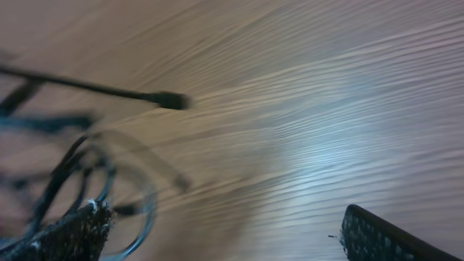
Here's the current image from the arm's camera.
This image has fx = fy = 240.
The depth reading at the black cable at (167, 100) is 489 mm.
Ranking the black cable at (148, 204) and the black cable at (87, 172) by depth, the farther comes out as the black cable at (87, 172).
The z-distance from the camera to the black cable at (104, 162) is 538 mm.
